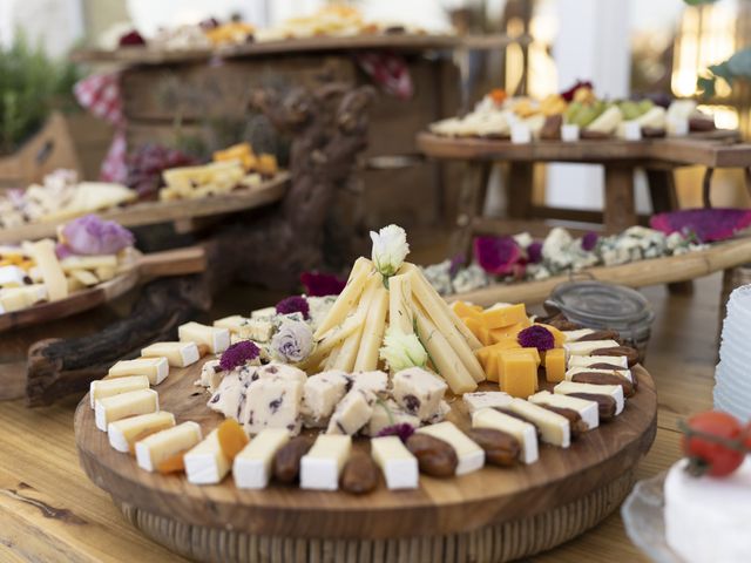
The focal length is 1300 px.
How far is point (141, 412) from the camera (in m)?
0.83
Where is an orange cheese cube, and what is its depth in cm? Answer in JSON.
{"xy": [505, 316], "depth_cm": 93.0}
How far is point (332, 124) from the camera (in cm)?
139.5
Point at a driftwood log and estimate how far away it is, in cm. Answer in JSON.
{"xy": [235, 244], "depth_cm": 137.5}
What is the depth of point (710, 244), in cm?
113.9
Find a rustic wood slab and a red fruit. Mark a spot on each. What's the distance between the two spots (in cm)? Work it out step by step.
Rustic wood slab: at (380, 503), depth ≈ 72.3 cm
Red fruit: at (714, 443), depth ≈ 66.6 cm
Difference in the image plane ≈ 17.6 cm
Depth difference = 72.3 − 66.6 = 5.7 cm
Straight-line distance = √(difference in the image plane² + depth difference²) = √(17.6² + 5.7²) = 18.5 cm
